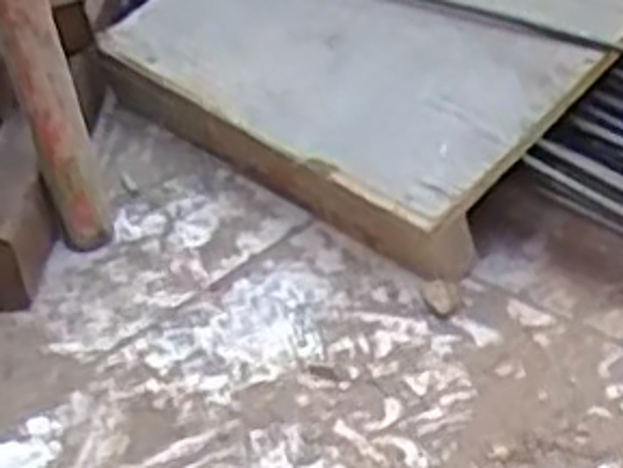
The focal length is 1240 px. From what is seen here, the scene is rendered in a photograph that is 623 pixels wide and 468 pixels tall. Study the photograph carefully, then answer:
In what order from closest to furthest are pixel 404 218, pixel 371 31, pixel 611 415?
pixel 611 415
pixel 404 218
pixel 371 31

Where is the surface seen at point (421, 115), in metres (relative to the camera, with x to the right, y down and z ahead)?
(0.090, -0.097, 1.004)

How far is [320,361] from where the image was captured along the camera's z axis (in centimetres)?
90.7

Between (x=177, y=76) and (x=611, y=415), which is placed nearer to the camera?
(x=611, y=415)

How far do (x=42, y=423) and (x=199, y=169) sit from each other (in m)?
0.341

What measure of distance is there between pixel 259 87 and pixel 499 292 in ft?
0.906

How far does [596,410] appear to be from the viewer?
2.751 ft

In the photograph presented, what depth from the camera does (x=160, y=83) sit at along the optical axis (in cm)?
115.9

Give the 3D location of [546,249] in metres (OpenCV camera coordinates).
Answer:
(0.194, 0.013, 1.010)

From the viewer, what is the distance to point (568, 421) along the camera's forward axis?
32.86 inches

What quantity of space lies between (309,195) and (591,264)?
0.241 m

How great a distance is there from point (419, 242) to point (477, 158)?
7.9 cm

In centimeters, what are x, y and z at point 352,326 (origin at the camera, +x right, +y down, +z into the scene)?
(3.1, 6.9, 93.4)

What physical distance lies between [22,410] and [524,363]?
0.354 meters

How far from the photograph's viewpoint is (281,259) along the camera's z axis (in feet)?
3.344

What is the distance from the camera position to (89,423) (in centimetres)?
87.7

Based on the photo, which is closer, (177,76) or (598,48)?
(598,48)

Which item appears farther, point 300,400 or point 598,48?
point 598,48

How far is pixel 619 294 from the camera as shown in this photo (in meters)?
0.945

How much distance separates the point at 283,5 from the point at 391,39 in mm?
149

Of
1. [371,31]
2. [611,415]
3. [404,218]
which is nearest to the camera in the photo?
[611,415]

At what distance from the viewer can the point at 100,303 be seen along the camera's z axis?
990mm

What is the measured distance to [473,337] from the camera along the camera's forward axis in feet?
2.996
